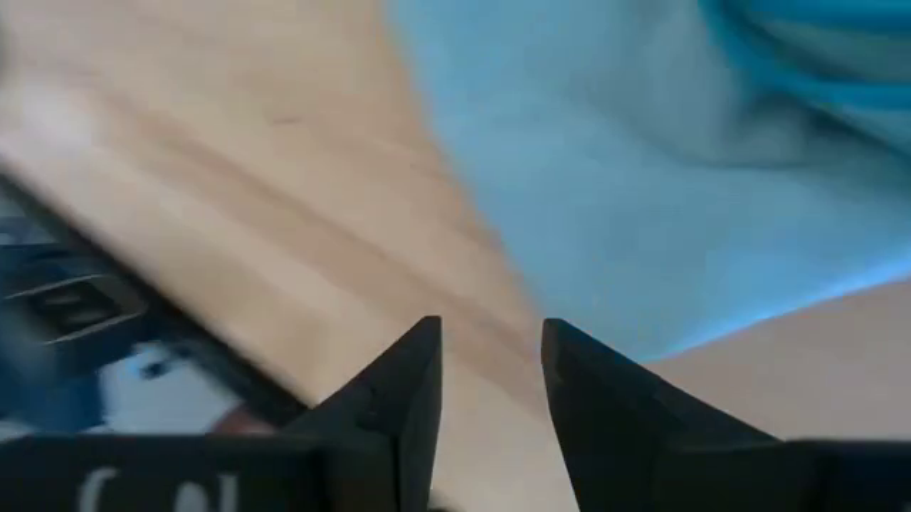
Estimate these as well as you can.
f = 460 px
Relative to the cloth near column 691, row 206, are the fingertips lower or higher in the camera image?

lower

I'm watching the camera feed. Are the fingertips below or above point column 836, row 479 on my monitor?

above

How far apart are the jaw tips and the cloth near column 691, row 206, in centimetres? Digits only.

7.7

